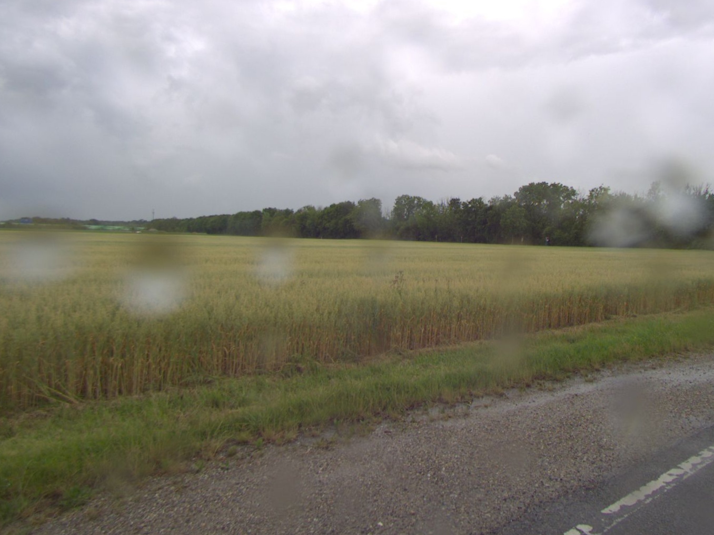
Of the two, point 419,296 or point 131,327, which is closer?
point 131,327

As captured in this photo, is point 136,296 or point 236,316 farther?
point 136,296

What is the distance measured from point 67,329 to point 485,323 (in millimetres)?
6799

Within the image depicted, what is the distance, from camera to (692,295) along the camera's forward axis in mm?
14953

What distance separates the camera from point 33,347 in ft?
19.6

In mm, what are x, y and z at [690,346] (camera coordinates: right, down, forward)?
(5181, 1191, 7757)

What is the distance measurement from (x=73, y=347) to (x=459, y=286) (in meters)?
6.74

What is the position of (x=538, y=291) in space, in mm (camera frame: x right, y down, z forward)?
(3940, 514, 11052)

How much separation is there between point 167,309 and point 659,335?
7.37 meters

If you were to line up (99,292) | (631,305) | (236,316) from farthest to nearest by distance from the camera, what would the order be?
1. (631,305)
2. (99,292)
3. (236,316)

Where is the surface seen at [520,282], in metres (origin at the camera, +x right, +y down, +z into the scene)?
(3.77, 0.33, 11.74)

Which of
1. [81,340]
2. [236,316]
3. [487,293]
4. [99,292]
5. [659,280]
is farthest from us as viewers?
[659,280]

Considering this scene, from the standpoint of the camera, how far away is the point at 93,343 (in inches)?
259

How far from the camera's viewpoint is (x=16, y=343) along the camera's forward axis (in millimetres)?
5781

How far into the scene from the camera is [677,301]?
1456cm

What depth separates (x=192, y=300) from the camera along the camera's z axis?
7.44 meters

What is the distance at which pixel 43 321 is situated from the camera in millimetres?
6345

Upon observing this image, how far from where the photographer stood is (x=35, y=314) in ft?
21.5

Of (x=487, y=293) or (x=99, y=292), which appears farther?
(x=487, y=293)

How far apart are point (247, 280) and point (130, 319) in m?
3.78

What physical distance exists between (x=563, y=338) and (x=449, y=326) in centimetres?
205

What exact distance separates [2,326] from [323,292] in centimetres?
452

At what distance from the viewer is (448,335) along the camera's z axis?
30.8 feet
